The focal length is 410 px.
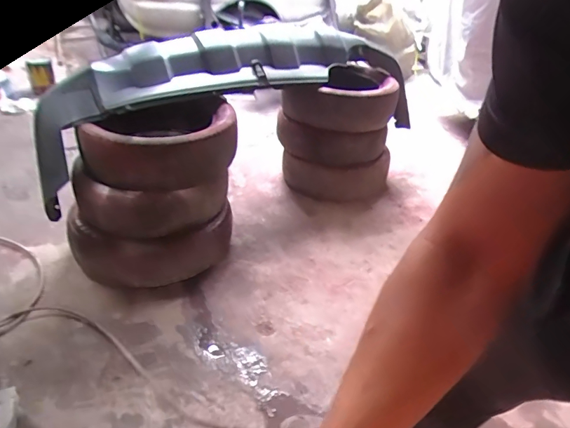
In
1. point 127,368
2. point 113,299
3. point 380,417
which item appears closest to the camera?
point 380,417

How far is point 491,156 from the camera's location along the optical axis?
0.278 meters

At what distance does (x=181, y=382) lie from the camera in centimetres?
114.4

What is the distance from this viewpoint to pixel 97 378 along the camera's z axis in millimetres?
1135

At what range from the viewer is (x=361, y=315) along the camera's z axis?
4.598 ft

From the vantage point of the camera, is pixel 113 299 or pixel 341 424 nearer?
pixel 341 424

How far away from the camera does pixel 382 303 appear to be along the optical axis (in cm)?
33.9

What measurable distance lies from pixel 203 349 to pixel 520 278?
108.0 cm

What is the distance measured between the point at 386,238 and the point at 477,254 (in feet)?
4.665

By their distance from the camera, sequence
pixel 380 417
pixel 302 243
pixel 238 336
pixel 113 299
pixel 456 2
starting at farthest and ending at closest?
pixel 456 2
pixel 302 243
pixel 113 299
pixel 238 336
pixel 380 417

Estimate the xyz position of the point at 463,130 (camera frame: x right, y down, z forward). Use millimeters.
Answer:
(1109, -517, 2537)

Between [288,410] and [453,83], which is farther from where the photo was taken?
[453,83]

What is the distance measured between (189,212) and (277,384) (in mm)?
615

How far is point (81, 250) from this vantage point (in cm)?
138.2

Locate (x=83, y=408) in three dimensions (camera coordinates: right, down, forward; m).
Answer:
(-0.528, 0.508, 1.070)

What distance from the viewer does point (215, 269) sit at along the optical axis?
4.917ft

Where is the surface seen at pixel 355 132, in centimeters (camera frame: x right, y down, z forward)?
(30.1, -34.7, 173.0)

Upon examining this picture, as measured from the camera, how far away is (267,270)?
152.7 centimetres

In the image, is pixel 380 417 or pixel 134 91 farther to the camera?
pixel 134 91

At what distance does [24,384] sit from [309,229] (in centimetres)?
107.5

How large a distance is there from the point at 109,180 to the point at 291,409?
0.886 meters

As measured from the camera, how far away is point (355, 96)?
1684mm

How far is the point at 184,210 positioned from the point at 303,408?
2.333ft
